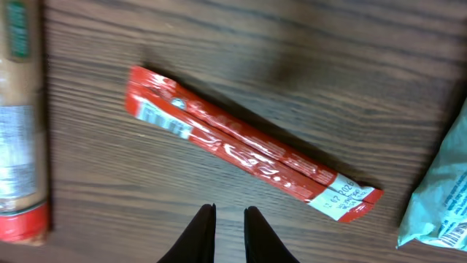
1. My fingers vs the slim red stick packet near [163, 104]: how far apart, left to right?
Left 3.7 centimetres.
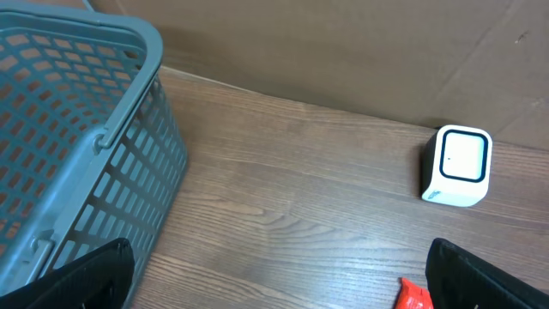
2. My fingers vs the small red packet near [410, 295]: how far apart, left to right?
Right 21.3 centimetres.
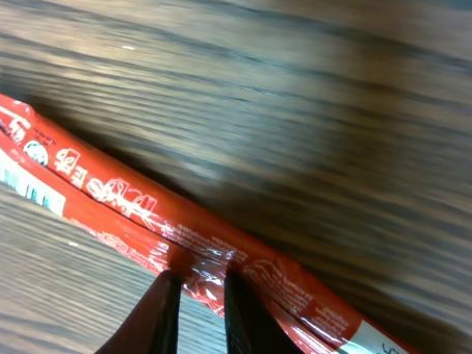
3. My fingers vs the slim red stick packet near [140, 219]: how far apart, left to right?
Left 1.8 centimetres.
